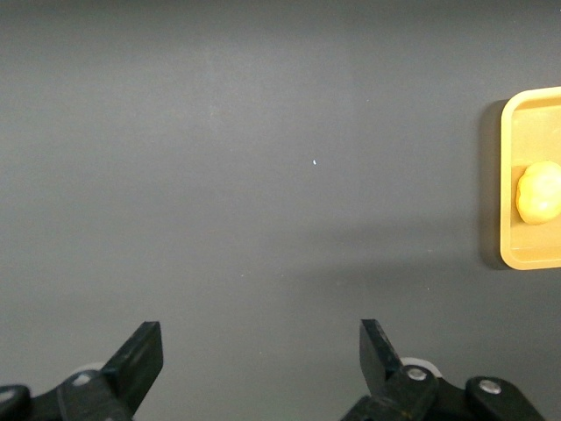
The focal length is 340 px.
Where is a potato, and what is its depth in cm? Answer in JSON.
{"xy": [538, 192], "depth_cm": 47.3}
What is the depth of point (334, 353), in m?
0.580
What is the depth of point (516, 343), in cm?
56.1
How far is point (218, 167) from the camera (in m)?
0.532
